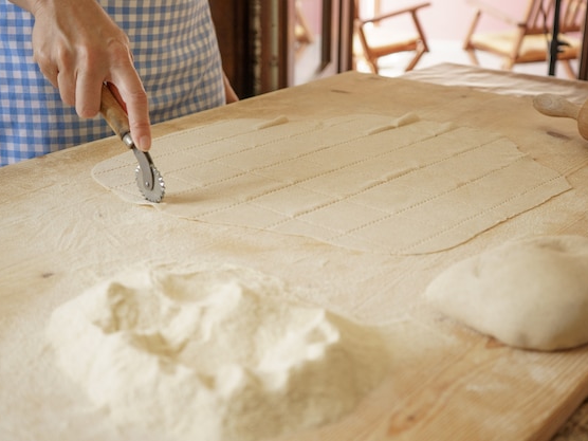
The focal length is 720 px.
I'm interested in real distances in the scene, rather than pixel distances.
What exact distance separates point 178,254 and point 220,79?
34.4 inches

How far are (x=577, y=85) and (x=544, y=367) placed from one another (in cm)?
137

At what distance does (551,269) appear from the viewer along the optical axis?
79 cm

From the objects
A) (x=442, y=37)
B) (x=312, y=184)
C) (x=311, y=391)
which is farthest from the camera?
(x=442, y=37)

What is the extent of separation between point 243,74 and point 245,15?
28cm

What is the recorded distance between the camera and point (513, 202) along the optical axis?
1.14m

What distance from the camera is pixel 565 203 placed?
1.15m

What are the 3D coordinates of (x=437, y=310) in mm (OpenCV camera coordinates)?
(166, 104, 842)

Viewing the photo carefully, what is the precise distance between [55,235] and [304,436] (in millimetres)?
560

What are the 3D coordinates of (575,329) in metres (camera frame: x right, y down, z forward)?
(0.29, 0.11, 0.76)

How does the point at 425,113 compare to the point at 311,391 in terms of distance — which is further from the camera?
the point at 425,113

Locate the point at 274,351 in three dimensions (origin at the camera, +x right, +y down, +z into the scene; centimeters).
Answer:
(-2, 13, 71)

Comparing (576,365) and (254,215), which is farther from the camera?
(254,215)

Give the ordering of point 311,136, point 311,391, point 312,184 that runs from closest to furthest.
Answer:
1. point 311,391
2. point 312,184
3. point 311,136

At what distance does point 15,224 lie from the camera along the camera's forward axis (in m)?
1.07

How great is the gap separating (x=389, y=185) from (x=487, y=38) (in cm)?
355

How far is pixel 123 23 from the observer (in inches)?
59.5

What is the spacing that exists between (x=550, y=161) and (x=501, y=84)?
65 cm

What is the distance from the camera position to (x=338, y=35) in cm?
371

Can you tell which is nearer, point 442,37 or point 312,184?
point 312,184

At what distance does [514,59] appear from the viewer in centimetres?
412

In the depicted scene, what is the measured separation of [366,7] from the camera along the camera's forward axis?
6.30 meters

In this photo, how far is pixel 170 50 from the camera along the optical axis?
1.59m
